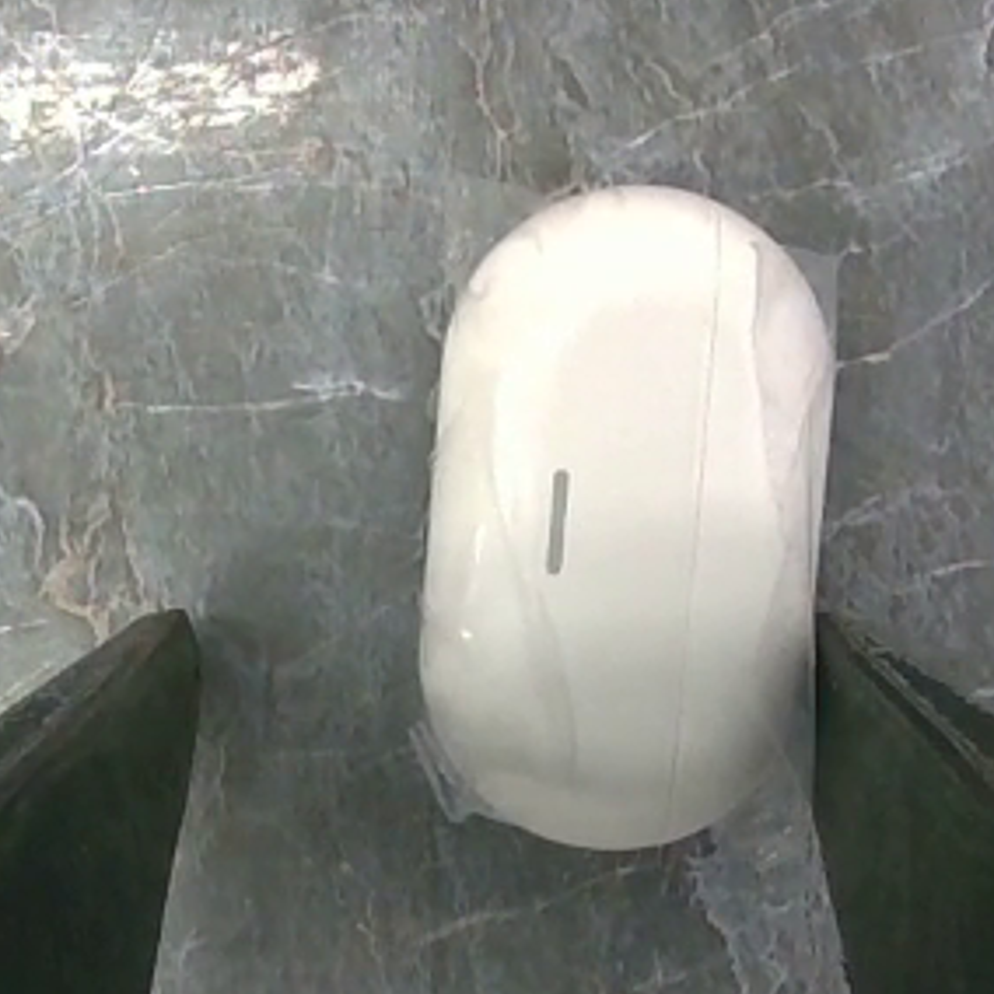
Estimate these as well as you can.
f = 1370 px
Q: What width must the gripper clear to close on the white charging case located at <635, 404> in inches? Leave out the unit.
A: 1.5
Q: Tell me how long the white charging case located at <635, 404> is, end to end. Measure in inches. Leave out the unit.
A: 2.6
